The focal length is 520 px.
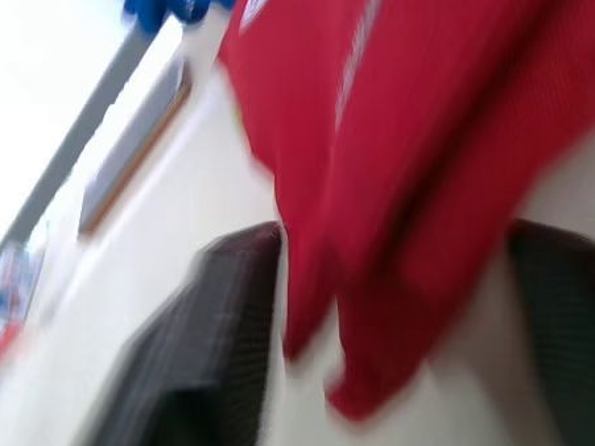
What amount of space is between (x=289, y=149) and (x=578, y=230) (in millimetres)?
74

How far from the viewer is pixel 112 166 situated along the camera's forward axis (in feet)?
1.497

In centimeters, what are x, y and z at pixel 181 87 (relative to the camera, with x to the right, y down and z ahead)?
(-8.9, -10.5, 40.6)

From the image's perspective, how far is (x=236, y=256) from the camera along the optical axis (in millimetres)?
81

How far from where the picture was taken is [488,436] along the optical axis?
0.281 feet

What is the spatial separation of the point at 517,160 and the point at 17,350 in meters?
0.489

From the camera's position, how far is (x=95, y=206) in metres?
0.429

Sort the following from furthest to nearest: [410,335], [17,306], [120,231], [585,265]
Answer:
1. [17,306]
2. [120,231]
3. [410,335]
4. [585,265]

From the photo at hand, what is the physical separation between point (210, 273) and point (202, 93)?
307 mm

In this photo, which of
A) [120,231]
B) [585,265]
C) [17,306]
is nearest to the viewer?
[585,265]

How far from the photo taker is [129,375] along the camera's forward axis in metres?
0.066

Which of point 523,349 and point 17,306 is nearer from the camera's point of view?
point 523,349

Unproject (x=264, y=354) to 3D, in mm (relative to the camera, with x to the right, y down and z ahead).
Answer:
(-5, 19, 77)

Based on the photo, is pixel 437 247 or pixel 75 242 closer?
pixel 437 247

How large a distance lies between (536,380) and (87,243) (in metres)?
0.411

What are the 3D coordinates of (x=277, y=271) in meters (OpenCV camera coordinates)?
(-0.003, 0.008, 0.090)

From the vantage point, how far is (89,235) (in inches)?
16.97

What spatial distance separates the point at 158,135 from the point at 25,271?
23.6cm

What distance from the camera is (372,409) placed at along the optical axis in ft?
0.317

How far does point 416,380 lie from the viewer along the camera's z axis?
0.326 ft

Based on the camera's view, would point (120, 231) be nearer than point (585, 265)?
No

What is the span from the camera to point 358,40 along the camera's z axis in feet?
0.319
